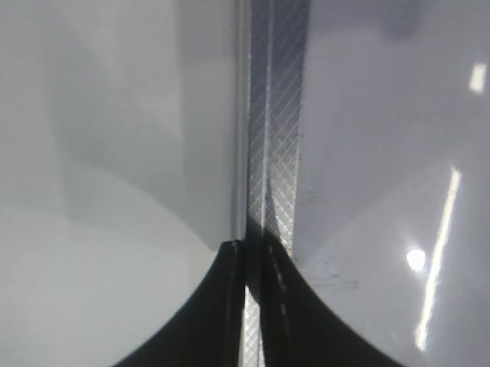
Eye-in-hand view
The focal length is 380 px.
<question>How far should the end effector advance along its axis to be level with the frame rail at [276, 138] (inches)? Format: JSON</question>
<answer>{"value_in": 0.3}</answer>
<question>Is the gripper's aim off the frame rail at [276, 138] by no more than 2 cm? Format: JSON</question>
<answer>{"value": false}</answer>
